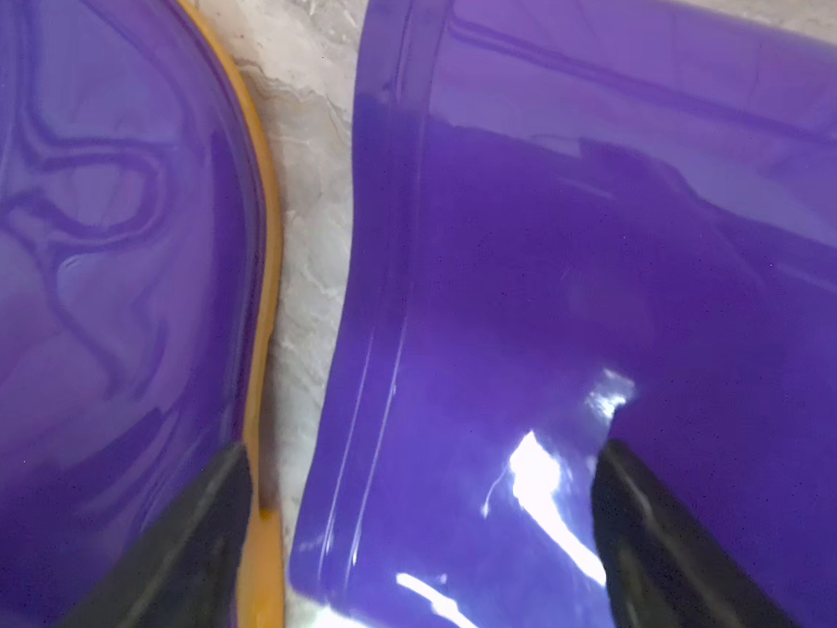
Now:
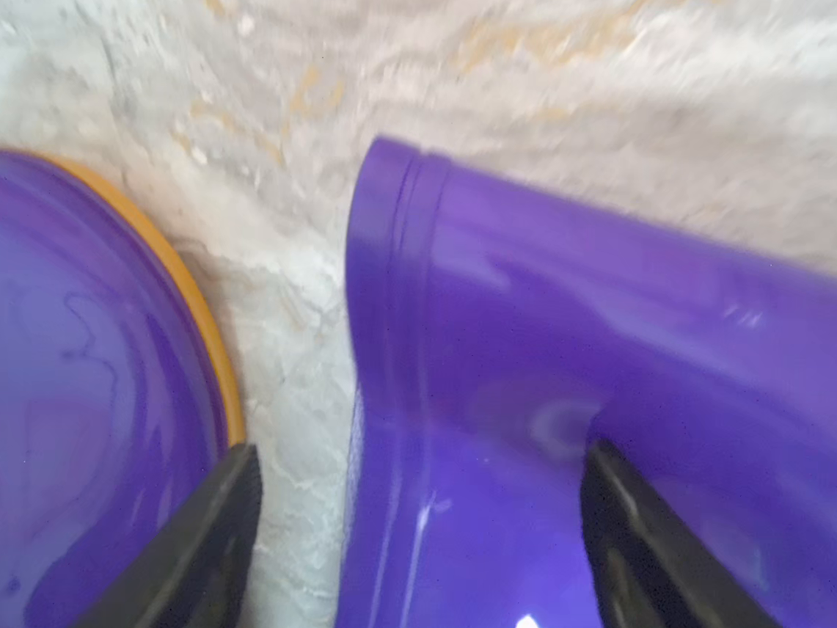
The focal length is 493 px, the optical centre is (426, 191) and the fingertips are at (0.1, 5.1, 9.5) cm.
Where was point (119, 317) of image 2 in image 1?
[188, 110]
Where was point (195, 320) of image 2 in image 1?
[249, 131]
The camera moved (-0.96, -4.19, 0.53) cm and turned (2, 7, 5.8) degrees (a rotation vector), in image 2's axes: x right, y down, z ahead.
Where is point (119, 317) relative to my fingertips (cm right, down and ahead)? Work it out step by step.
In image 1: (188, 110)
Lens distortion: small
Without the rotation = (188, 110) rotated by (-2, -7, -5.8) degrees = (103, 152)
Parallax in y = 152 - 317 = -165 px
Pixels from centre = 152 - 191 = -39 px
Depth = (focal length * move down - pixels from centre * move ahead) / parallax = (493 * (-4.19) - (-39) * 0.53) / (-165) = (-2065.67 - (-20.67)) / (-165) = -2045 / (-165) = 12.4 cm
Right of the camera: about -7.7 cm
Down from the camera: about 3.0 cm
From the fingertips = (right, down, depth) - fingertips = (-7.7, 3.0, 12.4) - (0.1, 5.1, 9.5) = (-7.8, -2.1, 2.9) cm
Would closing now pinch that exact spot? no
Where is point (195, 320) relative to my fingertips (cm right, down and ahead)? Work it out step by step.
In image 1: (249, 131)
Lens distortion: small
Without the rotation = (249, 131) rotated by (-2, -7, -5.8) degrees = (174, 168)
Parallax in y = 168 - 320 = -152 px
Pixels from centre = 168 - 191 = -23 px
Depth = (focal length * move down - pixels from centre * move ahead) / parallax = (493 * (-4.19) - (-23) * 0.53) / (-152) = (-2065.67 - (-12.19)) / (-152) = -2053.48 / (-152) = 13.5 cm
Right of the camera: about -6.4 cm
Down from the camera: about 3.3 cm
From the fingertips = (right, down, depth) - fingertips = (-6.4, 3.3, 13.5) - (0.1, 5.1, 9.5) = (-6.5, -1.8, 4.0) cm
Would closing now pinch that exact spot? no
